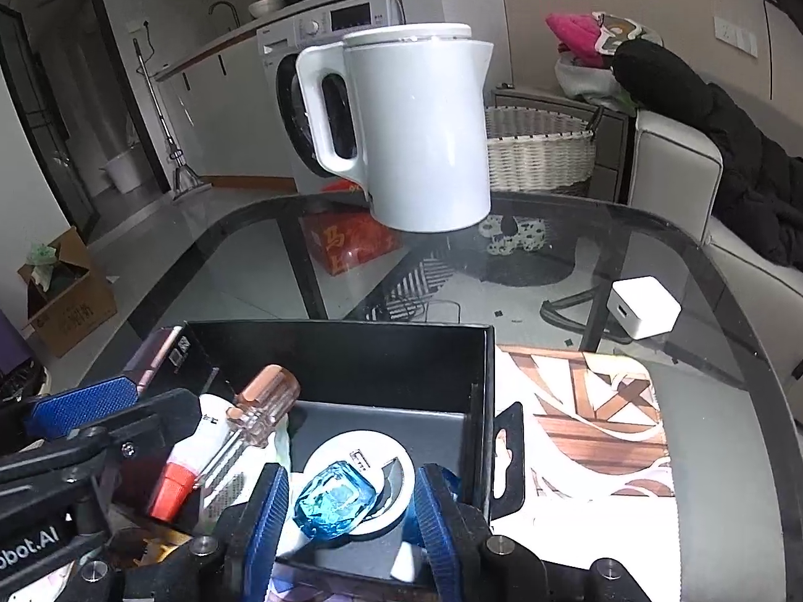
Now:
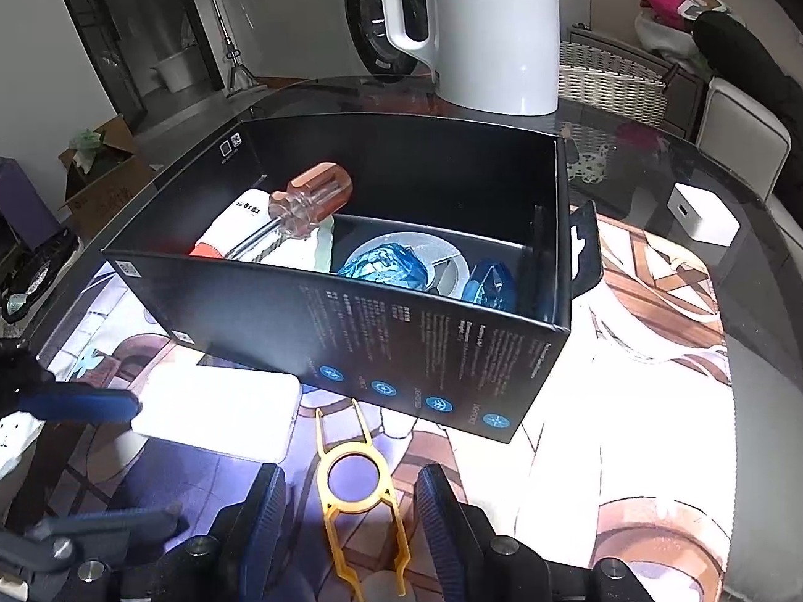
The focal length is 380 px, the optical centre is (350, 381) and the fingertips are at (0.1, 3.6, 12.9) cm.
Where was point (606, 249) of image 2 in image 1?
[546, 392]
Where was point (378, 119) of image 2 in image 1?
[315, 324]
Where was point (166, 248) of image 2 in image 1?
[141, 474]
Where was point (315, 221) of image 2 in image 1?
[270, 429]
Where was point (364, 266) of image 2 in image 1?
[321, 498]
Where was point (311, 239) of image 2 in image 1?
[269, 445]
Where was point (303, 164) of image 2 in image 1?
[252, 366]
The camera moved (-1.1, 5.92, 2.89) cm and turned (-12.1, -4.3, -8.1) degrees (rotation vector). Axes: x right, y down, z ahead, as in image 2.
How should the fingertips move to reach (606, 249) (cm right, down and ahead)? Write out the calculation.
Match in image 1: (546, 392)
Lens distortion: too large to triangulate
Depth ~ 18.0 cm
Right of the camera ~ 15.4 cm
Down from the camera ~ -8.0 cm
From the fingertips = (right, down, depth) - fingertips = (15.4, -8.0, 18.0) - (0.1, 3.6, 12.9) = (15.3, -11.6, 5.1) cm
Would the fingertips close on that exact spot? no
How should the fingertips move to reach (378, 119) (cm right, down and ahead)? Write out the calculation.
Match in image 1: (315, 324)
Lens distortion: too large to triangulate
Depth ~ 15.3 cm
Right of the camera ~ 1.4 cm
Down from the camera ~ -12.8 cm
From the fingertips = (right, down, depth) - fingertips = (1.4, -12.8, 15.3) - (0.1, 3.6, 12.9) = (1.3, -16.4, 2.4) cm
Would the fingertips close on that exact spot? no
